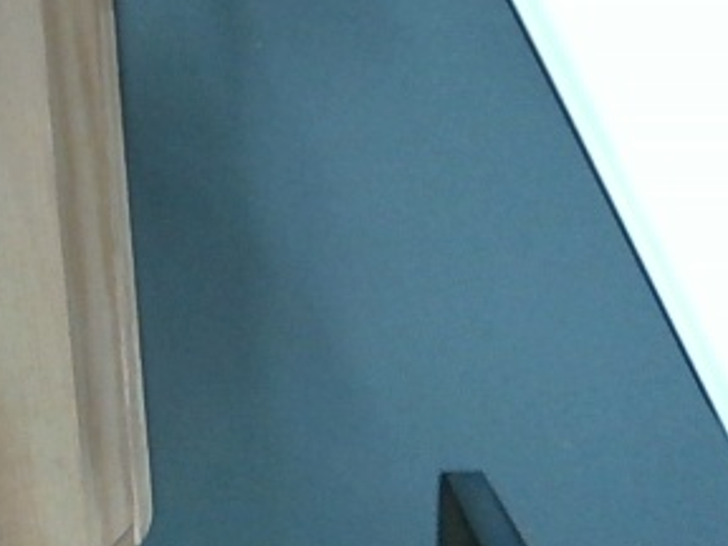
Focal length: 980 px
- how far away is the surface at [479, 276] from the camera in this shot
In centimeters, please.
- 38.1 centimeters
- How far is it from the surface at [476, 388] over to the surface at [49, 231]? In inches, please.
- 8.4 inches
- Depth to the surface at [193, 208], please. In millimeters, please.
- 406 millimeters
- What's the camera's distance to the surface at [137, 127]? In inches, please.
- 15.8 inches
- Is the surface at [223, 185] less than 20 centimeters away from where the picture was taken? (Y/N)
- N
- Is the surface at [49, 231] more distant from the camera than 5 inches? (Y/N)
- Y
